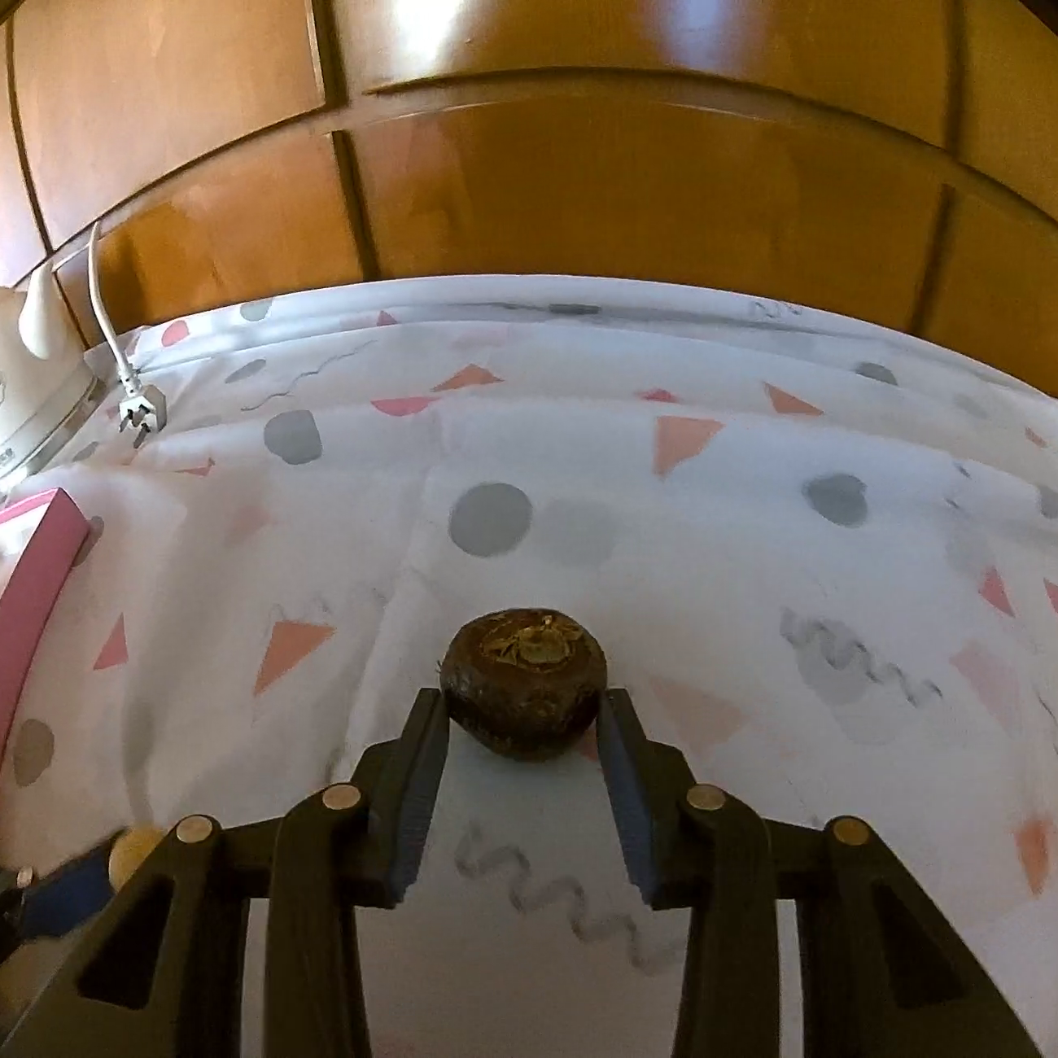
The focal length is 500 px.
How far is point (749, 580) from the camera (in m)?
0.159
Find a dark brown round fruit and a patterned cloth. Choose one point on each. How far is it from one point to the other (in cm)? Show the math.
Dark brown round fruit: pixel (525, 677), depth ≈ 11.5 cm
Patterned cloth: pixel (859, 570), depth ≈ 15.6 cm
Gap in the image plane ≈ 12.8 cm
Depth gap = 15.6 − 11.5 = 4.1 cm
Distance = √(gap in the image plane² + depth gap²) = √(12.8² + 4.1²) = 13.4 cm
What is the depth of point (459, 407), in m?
0.185
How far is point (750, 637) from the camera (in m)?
0.146
